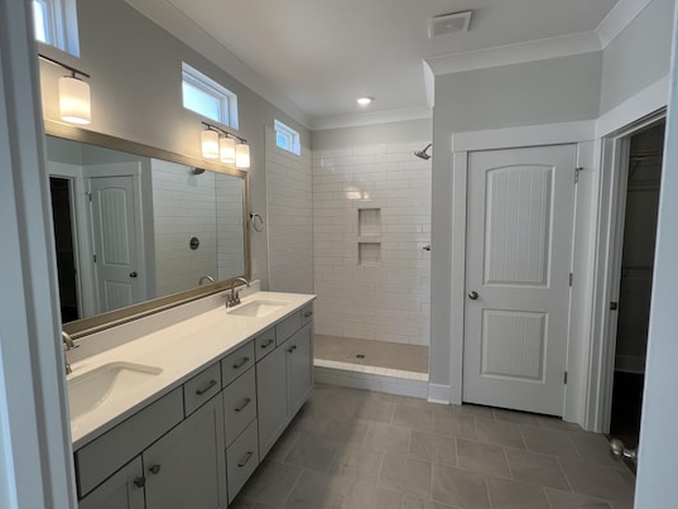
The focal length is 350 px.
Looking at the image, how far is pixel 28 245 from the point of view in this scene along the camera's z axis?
17.9 inches

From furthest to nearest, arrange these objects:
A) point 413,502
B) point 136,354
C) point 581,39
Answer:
point 581,39 → point 413,502 → point 136,354

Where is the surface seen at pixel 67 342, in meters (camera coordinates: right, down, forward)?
(-1.05, 0.34, 1.30)

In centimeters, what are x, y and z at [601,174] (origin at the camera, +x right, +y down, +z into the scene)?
(165, -50, 225)

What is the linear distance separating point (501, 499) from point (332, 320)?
2503 millimetres

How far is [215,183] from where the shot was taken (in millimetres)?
2353

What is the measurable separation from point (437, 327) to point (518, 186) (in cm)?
118

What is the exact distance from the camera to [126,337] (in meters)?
1.69

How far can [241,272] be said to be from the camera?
8.76ft

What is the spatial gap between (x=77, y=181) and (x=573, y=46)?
294 centimetres

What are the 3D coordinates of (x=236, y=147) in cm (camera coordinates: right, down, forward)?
(-74, -77, 247)

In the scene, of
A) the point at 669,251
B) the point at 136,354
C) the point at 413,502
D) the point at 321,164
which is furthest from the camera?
the point at 321,164

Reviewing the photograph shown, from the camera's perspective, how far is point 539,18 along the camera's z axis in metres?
2.05

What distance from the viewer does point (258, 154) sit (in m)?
2.85

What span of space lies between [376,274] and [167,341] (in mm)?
2593

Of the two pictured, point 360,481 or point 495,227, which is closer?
point 360,481

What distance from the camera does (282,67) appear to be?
2617 mm

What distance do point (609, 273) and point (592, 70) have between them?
1.30 m

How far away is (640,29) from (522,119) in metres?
0.69

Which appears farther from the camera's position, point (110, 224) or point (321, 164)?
point (321, 164)

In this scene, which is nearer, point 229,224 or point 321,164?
point 229,224

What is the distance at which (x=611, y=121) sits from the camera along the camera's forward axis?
2119 mm

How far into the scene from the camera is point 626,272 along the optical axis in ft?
10.9
